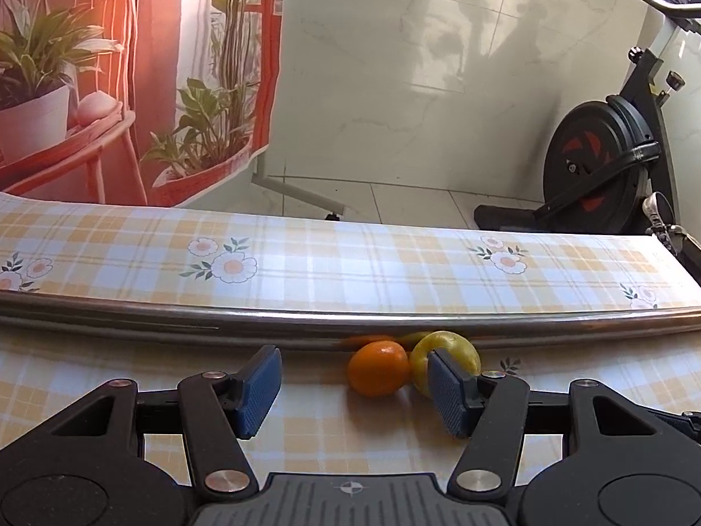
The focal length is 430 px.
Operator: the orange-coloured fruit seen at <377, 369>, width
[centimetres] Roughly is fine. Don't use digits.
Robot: four centimetres
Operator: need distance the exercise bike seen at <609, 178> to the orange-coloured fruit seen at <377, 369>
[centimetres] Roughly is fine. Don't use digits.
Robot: one hundred eight centimetres
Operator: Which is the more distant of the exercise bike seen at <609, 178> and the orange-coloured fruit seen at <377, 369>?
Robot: the exercise bike
